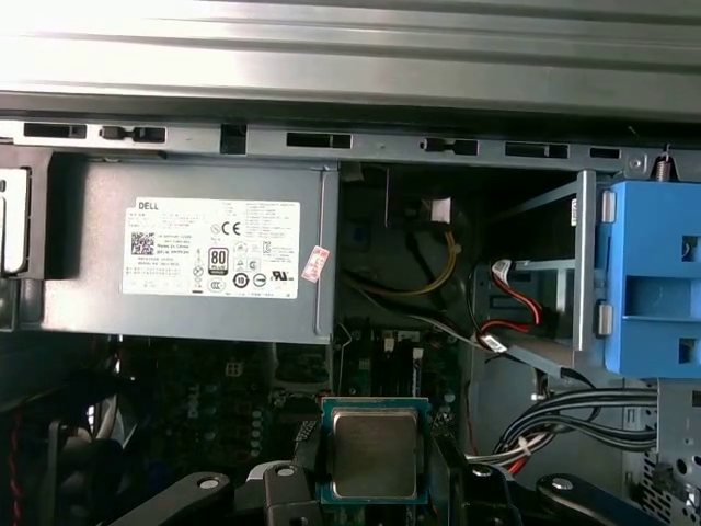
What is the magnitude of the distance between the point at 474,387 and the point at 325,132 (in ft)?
0.803

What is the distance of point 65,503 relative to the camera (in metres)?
0.211

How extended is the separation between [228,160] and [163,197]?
0.109 ft

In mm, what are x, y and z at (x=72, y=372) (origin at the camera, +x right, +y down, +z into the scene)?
(-155, 58, 241)

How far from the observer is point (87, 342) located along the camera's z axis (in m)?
0.251

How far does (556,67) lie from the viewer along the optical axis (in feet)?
0.593

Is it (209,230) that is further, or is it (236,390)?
(236,390)

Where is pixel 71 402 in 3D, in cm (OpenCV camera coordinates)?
(-13.8, 6.7, 21.4)

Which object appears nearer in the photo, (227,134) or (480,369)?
(227,134)

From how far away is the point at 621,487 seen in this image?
1.142 ft

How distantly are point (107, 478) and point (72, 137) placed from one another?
179mm

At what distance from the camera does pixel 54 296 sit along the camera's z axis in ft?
0.627

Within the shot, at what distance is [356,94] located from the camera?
7.08 inches

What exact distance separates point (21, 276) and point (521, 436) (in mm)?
288

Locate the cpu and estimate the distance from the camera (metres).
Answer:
(375, 449), 0.150 metres

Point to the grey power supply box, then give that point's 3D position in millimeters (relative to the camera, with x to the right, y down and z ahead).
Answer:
(187, 252), at (-71, -7, 191)

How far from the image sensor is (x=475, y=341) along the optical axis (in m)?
0.315

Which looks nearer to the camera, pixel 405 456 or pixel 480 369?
pixel 405 456

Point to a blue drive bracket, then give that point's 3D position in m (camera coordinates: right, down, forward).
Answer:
[657, 279], at (0.131, 0.005, 0.182)

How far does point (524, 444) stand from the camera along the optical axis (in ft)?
0.901
